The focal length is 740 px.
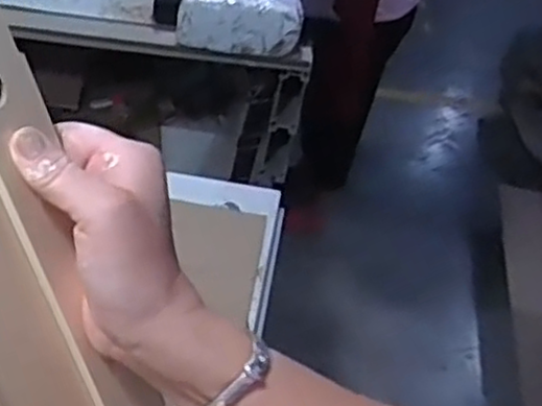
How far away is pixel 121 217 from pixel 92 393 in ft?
0.343

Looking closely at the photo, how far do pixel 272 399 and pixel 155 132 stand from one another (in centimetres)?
220.2

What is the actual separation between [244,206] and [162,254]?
915 millimetres

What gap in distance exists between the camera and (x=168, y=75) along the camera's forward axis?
7.969ft

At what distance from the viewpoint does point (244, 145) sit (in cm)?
219.2

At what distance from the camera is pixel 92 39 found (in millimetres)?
1753

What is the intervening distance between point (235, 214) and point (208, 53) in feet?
2.050

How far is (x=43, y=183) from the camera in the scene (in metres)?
0.312

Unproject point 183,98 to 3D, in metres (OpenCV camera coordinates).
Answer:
(-0.295, -0.338, 2.468)

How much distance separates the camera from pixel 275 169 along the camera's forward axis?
2050 millimetres

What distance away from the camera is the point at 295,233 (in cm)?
279.3

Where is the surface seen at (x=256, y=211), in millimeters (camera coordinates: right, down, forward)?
(-30, 15, 1231)

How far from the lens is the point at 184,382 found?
13.02 inches

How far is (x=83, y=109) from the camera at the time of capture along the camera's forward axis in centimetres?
214.3

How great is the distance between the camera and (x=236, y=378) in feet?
1.078

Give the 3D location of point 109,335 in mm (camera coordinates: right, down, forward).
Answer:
(-73, 60, 328)
